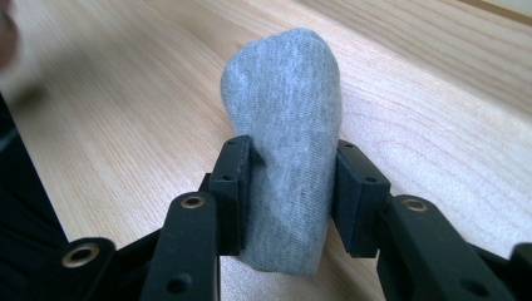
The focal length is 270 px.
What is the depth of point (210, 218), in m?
0.063
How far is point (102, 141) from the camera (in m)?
0.160
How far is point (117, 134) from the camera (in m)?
0.159
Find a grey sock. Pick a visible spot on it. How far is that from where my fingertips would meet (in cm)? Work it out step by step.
Where the fingertips would meet: at (286, 171), depth ≈ 11.2 cm
Grey sock: at (281, 77), depth ≈ 8.2 cm
Forward = object depth - fingertip depth = 8.2 - 11.2 = -3.0 cm
Right of the fingertips ≈ -0.4 cm
Down from the fingertips ≈ -3.1 cm
Straight-line distance = √(forward² + right² + down²) = √((-3.0)² + (-0.4)² + (-3.1)²) = 4.3 cm
